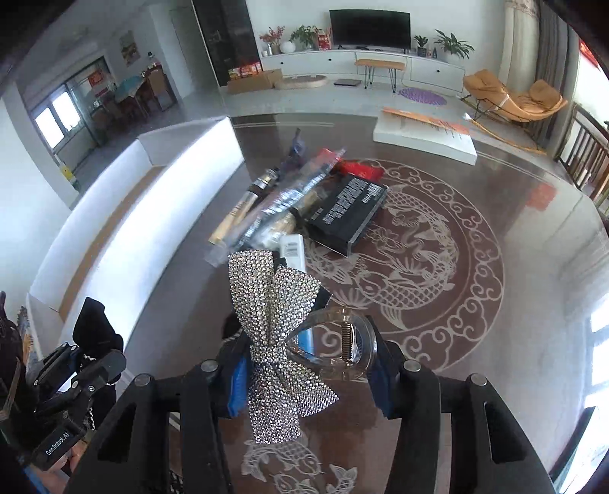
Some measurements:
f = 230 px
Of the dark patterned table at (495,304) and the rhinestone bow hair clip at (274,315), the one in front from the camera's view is the rhinestone bow hair clip.
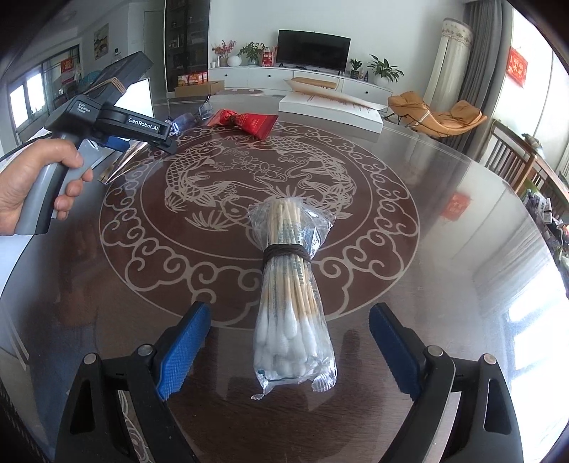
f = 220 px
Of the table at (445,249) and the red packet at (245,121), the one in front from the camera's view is the table.
